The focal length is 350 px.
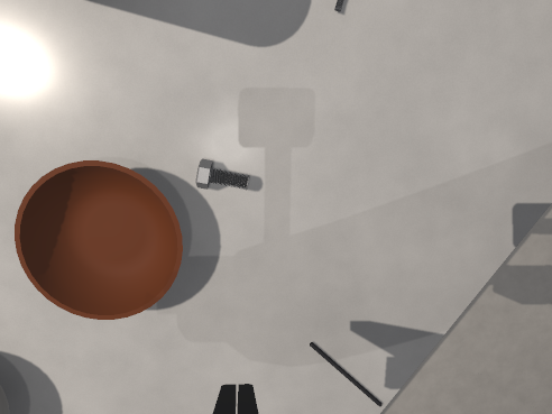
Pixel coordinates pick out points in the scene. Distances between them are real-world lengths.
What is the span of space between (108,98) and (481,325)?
51.63 inches

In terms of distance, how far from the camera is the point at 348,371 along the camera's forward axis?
0.258 m

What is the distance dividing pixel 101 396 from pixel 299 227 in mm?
189

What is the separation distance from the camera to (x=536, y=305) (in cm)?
117.5

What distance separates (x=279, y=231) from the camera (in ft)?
0.764

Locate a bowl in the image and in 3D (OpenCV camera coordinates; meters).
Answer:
(98, 240), at (-0.115, 0.022, 0.220)

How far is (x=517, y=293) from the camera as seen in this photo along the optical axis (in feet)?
3.809

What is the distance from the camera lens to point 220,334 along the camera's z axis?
24.4 cm

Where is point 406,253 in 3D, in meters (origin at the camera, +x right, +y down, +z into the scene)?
(0.087, 0.031, 0.243)

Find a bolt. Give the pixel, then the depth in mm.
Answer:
(222, 177), 212 mm

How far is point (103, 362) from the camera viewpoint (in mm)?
242

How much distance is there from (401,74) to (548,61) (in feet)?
0.294

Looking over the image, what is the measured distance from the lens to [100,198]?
0.215 meters

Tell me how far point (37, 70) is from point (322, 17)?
171mm

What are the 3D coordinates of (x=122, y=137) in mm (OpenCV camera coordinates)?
(-95, -43, 213)

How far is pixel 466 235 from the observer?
9.58 inches
